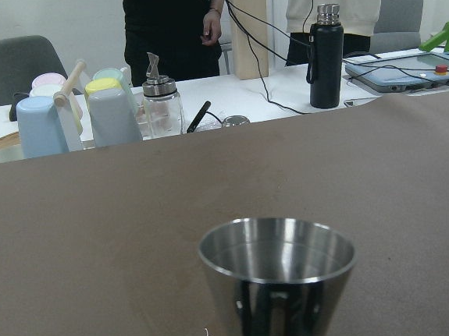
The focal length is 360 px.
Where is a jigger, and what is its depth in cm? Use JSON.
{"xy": [276, 271], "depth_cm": 21.1}
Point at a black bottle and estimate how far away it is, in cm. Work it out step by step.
Position in the image: (327, 32)
Edge pixels: (310, 55), (341, 56)
Apparent size = √((341 − 310)² + (56 − 55)²) = 31 px
Real size ≈ 6.9 cm
Depth = focal length × real size ÷ apparent size = 360 × 6.9 ÷ 31 = 80.1 cm
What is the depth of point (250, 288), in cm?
16.0
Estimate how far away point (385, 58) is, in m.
1.11
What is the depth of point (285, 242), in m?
0.22
